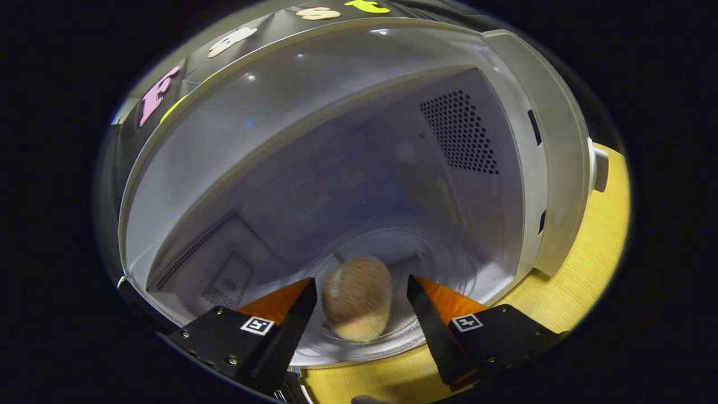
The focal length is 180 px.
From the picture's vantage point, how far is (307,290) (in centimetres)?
12.4

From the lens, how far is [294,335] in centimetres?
7.2

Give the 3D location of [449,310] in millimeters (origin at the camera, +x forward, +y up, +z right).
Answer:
(79, -69, 53)

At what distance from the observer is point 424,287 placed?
11.5cm

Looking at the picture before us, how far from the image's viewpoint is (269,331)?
5.5 centimetres

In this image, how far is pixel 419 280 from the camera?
127mm

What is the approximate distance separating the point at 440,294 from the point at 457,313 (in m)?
0.028

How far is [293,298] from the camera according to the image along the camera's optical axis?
102 mm

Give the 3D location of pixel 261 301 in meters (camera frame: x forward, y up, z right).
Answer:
(0.090, -0.071, -0.065)

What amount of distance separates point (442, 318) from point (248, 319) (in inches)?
4.02

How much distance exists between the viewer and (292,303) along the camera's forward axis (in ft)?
0.309

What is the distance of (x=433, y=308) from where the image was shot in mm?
84

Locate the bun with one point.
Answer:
(357, 298)
